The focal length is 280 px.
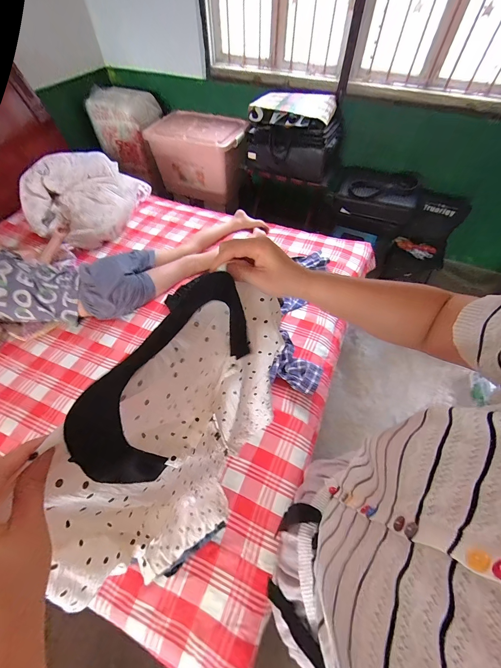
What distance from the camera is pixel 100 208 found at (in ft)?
4.60

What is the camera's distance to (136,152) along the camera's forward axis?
1960 mm

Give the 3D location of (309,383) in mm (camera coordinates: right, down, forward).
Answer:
(211, 177, 987)

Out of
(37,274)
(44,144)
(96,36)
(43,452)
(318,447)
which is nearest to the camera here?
(43,452)

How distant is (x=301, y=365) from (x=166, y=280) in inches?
28.88

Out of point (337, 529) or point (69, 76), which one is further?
point (69, 76)

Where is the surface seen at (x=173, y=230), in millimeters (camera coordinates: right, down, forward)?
(-445, -597, 1584)

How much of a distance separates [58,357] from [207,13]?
2117 mm

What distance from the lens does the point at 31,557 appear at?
193 millimetres

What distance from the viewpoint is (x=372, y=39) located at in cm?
152.3

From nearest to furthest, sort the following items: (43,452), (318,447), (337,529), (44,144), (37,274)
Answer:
(43,452), (337,529), (37,274), (318,447), (44,144)

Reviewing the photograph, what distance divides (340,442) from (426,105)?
6.307 ft

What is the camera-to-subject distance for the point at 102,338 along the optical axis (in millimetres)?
1150

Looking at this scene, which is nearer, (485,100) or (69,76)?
(485,100)

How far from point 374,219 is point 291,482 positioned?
5.440 feet

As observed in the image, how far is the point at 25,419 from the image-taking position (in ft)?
3.17

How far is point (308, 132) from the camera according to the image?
1.52 m

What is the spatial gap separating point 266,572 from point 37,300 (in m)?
1.26

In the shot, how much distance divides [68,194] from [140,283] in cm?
77.6

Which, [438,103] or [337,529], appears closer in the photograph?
[337,529]

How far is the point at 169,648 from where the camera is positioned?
695 millimetres

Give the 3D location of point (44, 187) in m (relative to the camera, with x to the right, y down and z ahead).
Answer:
(-1.086, -0.774, 1.452)

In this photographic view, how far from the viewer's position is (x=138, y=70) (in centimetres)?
191.8
